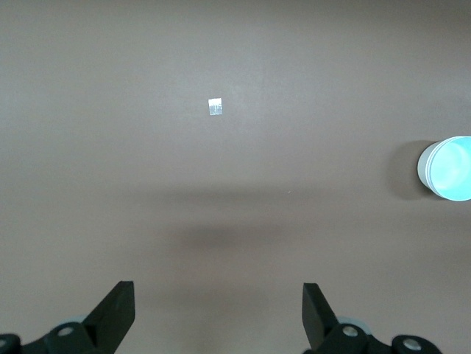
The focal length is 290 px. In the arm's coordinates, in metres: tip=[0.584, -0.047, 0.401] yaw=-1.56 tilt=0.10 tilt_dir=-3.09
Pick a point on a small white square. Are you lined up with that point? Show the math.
Small white square: pixel (215, 107)
Spot straight below the gripper: (231, 173)
Error right in the picture ~ -0.028 m
Error up in the picture ~ 0.129 m
Picture right, in the arm's axes = (cos(yaw), sin(yaw)) = (cos(-1.56), sin(-1.56)) = (0.011, -1.000)
Picture up, in the arm's axes = (-sin(yaw), cos(yaw)) = (1.000, 0.011)
Move = error right * picture right + error up * picture up = -0.028 * (0.011, -1.000) + 0.129 * (1.000, 0.011) = (0.129, 0.029) m
Goal = tip + move = (0.584, -0.047) + (0.129, 0.029) = (0.713, -0.018) m
Distance to move = sqrt(0.129**2 + 0.029**2) = 0.132 m
Lined up (within 0.02 m)? 0.132 >= 0.02, so no
